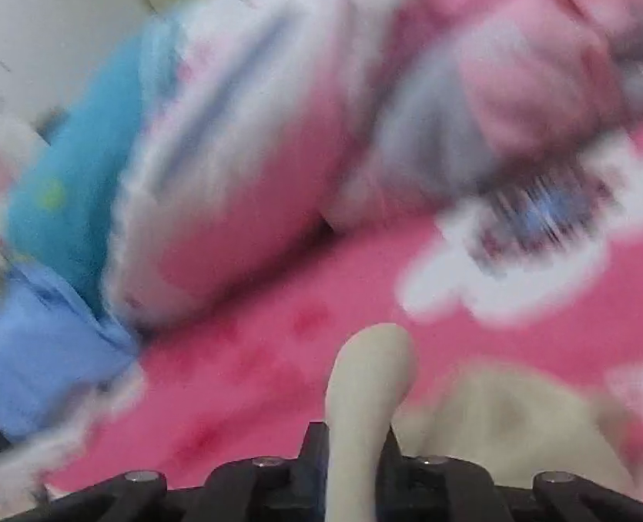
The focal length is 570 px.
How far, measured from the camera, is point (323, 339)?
0.487 meters

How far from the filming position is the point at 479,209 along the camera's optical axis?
1.657 ft

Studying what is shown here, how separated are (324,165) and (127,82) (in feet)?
1.474

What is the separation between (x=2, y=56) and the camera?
1657 mm

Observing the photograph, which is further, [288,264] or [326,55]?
[288,264]

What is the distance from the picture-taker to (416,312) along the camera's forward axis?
429 millimetres

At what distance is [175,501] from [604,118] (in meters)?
0.475

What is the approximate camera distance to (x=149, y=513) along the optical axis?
0.248 ft

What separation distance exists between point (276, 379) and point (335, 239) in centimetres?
24.2

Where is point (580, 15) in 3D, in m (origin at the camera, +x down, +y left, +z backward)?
(-0.218, -0.221, -0.435)

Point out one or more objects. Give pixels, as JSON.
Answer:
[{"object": "cream garment", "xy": [519, 419]}]

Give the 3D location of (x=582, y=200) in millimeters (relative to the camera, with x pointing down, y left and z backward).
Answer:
(-49, -199, -410)

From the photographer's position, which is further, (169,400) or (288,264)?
(288,264)

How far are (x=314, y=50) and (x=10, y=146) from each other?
3.620 ft

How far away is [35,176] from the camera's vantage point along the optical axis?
819 mm

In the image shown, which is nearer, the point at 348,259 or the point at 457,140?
the point at 457,140

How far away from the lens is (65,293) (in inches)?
29.92

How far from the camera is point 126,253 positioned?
625mm
